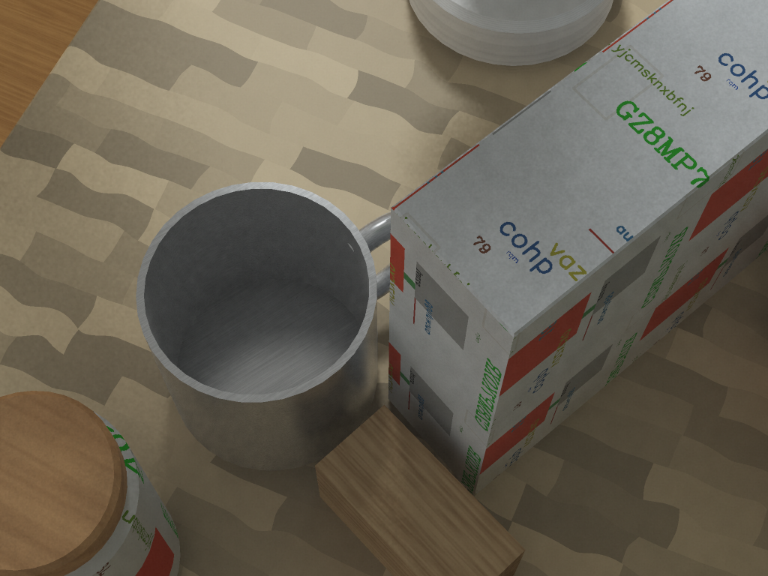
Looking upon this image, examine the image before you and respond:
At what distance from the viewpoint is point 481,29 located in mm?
610

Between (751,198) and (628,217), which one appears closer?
(628,217)

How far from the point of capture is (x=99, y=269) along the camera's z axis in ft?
1.944

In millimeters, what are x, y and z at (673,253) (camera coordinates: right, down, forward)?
(101, -12, 454)

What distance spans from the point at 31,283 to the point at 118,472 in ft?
0.620

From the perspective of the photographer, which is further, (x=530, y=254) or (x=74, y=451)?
(x=74, y=451)

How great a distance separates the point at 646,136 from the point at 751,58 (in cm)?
4.6

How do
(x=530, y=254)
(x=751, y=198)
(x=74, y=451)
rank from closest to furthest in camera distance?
1. (x=530, y=254)
2. (x=74, y=451)
3. (x=751, y=198)

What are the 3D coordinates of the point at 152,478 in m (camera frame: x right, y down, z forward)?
(-0.098, 0.081, 0.553)

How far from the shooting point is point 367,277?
0.497 m

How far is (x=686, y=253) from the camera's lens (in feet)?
1.545

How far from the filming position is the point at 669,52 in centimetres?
42.4

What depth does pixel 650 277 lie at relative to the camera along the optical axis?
45.8 cm

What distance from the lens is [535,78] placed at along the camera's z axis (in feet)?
2.080

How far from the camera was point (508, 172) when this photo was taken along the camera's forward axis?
406 mm

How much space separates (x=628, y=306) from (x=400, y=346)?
0.284ft

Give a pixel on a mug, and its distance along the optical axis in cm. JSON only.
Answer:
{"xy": [265, 321], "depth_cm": 57.8}

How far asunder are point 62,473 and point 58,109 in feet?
0.831
